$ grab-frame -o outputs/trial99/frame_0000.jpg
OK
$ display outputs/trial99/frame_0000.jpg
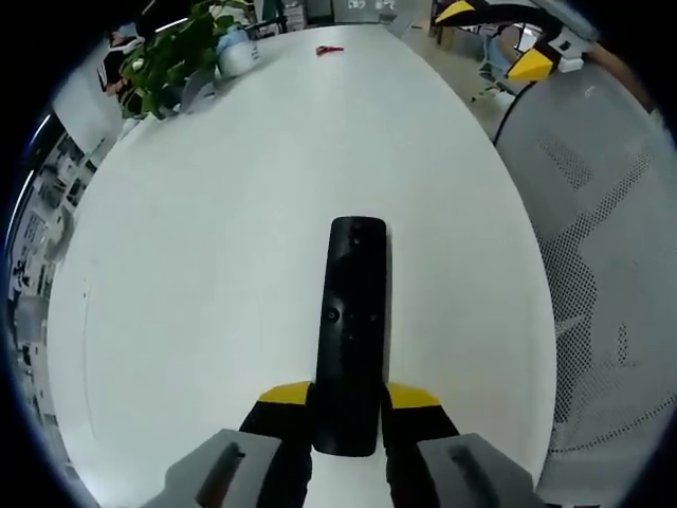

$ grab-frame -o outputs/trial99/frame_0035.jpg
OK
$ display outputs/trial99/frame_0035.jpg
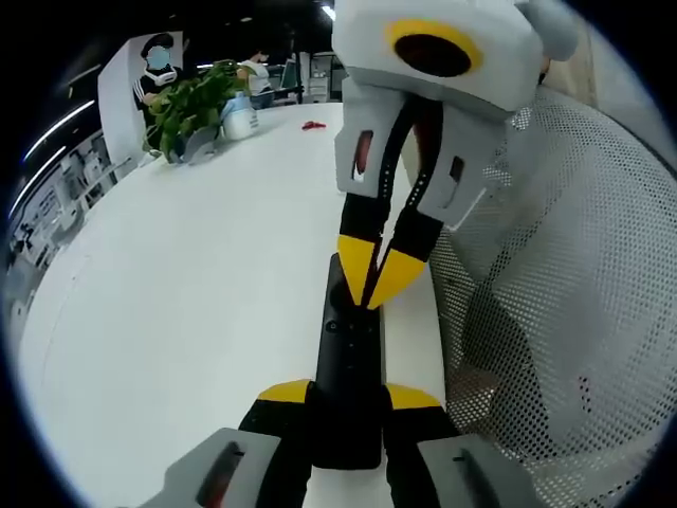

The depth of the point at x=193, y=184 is 320 millimeters.
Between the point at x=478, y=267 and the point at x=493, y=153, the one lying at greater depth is the point at x=478, y=267.
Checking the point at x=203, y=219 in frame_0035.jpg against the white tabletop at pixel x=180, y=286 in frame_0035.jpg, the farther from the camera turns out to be the point at x=203, y=219 in frame_0035.jpg.
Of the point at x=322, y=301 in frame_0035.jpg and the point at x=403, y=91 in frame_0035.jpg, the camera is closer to the point at x=403, y=91 in frame_0035.jpg.
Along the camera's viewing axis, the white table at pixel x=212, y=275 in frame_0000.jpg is 152 millimeters out.
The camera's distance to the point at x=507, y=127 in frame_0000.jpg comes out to 176 millimeters.
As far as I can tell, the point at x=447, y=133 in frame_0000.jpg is 199 millimeters from the camera.
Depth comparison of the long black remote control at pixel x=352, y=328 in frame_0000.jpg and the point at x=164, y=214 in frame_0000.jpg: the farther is the point at x=164, y=214 in frame_0000.jpg.
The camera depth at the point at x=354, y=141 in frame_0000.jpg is 193 millimeters.
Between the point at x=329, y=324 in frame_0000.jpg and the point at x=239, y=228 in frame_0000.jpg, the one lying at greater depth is the point at x=239, y=228 in frame_0000.jpg.
